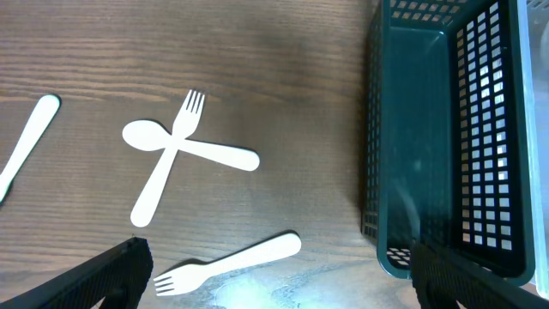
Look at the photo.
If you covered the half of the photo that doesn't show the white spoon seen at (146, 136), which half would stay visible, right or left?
Left.

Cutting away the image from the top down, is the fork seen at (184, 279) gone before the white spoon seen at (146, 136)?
No.

